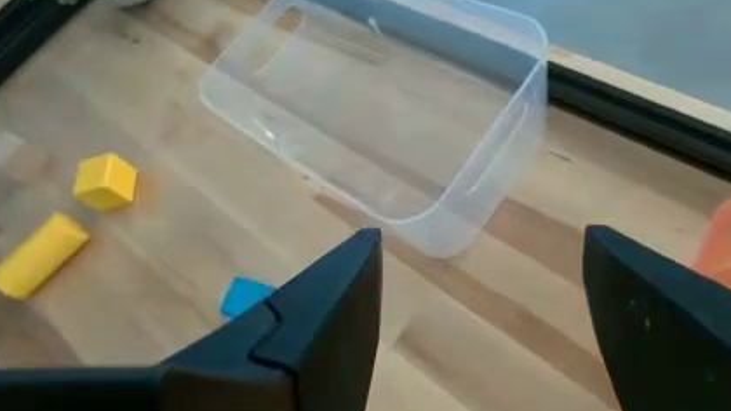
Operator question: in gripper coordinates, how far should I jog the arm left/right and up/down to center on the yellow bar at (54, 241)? 29.3 cm left, 15.1 cm down
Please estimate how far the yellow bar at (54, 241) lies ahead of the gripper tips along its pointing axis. 26.8 cm
